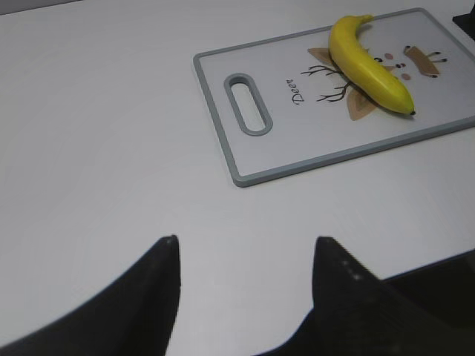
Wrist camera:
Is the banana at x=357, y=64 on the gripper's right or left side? right
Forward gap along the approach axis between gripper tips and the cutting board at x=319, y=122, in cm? 32.3 cm
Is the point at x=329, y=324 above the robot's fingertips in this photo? no
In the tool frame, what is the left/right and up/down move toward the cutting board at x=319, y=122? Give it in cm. right: 9.3 cm; down: 3.6 cm
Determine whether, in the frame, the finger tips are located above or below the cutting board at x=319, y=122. below
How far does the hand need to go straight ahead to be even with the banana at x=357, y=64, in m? 0.359 m
